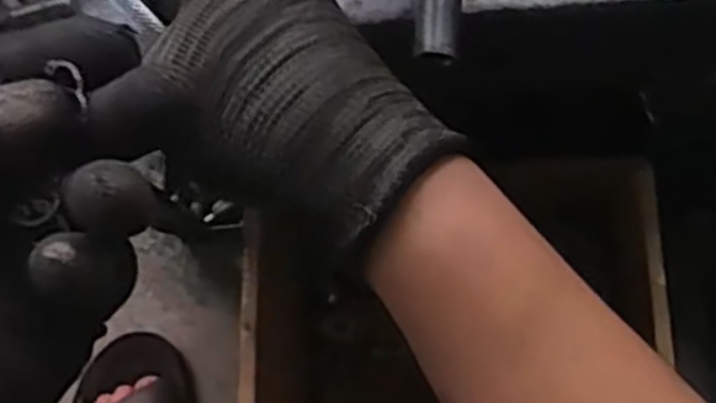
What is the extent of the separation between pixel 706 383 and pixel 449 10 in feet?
1.729

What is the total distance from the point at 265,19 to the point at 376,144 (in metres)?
0.053

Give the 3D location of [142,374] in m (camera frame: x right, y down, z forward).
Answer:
(-0.199, 0.164, 0.831)

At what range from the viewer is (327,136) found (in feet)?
0.862

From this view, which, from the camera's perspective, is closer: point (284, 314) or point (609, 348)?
point (609, 348)

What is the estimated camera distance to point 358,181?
26.1cm

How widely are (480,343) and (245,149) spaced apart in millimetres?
93

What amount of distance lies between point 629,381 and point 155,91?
0.165m

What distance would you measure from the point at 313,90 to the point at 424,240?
5.7 centimetres

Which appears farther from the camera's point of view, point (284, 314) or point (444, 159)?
point (284, 314)

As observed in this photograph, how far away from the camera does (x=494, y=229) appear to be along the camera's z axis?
0.261 m

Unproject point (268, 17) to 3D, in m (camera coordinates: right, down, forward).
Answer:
(-0.027, -0.057, 0.274)

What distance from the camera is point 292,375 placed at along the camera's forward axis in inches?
31.41

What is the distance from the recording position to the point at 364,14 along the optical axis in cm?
41.3

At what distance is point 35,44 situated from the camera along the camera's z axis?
0.876ft

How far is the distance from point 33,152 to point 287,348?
0.563 metres

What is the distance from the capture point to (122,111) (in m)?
0.249

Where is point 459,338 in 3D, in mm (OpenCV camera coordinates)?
(32, 43, 265)

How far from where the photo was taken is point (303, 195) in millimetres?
267

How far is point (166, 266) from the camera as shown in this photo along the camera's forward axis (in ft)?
2.863
